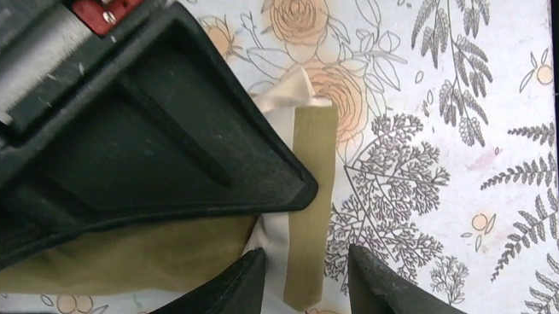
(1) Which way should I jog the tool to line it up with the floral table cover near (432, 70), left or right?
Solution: right
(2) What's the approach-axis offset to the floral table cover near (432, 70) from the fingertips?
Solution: 72mm
